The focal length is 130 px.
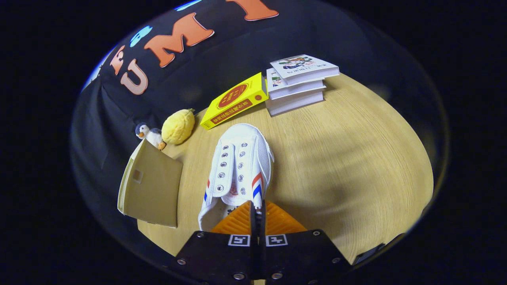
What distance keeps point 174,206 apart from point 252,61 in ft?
2.238

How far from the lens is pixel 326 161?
19.5 centimetres

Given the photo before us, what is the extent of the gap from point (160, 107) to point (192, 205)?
0.812 meters

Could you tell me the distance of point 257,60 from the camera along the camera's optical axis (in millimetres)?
448

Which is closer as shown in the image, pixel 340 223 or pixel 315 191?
pixel 340 223

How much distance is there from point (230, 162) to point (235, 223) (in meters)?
0.089

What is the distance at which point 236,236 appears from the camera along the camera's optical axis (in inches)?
2.62

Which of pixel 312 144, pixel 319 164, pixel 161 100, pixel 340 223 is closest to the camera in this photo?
pixel 340 223

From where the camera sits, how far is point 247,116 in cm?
38.5

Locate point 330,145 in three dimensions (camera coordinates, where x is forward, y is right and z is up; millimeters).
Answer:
(211, 132, 5)

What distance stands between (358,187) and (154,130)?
2.697ft

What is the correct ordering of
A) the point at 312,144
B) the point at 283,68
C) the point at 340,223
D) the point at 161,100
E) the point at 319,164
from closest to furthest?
the point at 340,223, the point at 319,164, the point at 312,144, the point at 283,68, the point at 161,100

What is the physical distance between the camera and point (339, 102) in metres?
0.263

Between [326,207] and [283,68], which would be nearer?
[326,207]

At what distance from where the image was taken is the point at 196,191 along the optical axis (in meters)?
0.285

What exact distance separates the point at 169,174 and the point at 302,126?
377 millimetres

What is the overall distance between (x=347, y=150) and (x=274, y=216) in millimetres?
176

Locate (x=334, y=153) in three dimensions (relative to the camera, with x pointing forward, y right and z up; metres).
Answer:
(0.197, 0.132, -0.011)

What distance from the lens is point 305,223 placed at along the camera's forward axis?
14.1 centimetres

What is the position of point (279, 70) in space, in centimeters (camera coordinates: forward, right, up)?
(30.4, 5.8, 25.2)

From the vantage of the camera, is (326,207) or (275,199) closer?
(326,207)

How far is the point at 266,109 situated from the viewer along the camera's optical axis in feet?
1.197

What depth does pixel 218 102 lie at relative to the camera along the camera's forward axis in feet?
1.426
